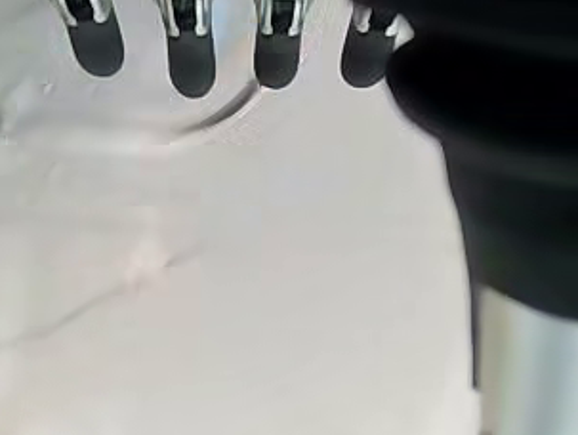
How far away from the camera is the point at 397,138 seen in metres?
0.699

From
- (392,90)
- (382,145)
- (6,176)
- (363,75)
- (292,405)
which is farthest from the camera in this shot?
(292,405)

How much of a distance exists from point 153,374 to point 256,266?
0.669ft

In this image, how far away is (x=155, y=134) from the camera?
62.8 centimetres

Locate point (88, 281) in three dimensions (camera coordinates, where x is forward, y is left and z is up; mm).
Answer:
(688, 236, -75)

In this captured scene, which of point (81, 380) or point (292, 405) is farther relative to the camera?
point (292, 405)

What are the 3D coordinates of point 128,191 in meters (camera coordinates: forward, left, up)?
(0.650, 0.179, 0.029)

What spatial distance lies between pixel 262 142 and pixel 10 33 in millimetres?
273

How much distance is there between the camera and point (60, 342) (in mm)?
714

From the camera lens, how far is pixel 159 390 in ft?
2.583

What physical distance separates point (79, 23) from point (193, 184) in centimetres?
49.2

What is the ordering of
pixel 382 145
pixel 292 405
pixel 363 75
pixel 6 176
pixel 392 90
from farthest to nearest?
1. pixel 292 405
2. pixel 382 145
3. pixel 6 176
4. pixel 363 75
5. pixel 392 90

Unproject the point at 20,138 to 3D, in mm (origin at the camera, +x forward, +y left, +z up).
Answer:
(594, 275, 81)

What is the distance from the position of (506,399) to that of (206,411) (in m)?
0.803

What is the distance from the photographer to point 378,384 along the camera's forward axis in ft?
2.893

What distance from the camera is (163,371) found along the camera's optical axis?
2.537 ft

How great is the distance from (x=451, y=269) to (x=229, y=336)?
312mm

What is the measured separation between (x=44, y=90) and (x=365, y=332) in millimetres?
516

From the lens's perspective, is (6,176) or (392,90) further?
(6,176)

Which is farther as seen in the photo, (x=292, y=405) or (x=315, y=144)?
(x=292, y=405)

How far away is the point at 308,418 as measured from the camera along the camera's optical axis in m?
0.881

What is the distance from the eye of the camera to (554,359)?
0.066 metres

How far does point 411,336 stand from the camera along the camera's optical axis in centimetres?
85.2
